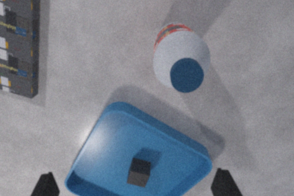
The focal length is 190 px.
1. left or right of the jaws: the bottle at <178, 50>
Hmm, right.
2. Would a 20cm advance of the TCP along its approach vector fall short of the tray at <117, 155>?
Yes.
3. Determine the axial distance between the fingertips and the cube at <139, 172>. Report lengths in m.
The cube at <139, 172> is 0.201m ahead.
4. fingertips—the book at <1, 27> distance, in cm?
About 33.7cm.
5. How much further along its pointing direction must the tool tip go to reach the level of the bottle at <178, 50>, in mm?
That'd be 130mm.
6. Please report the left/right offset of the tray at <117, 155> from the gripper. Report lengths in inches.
I'd say 1.4in to the left.
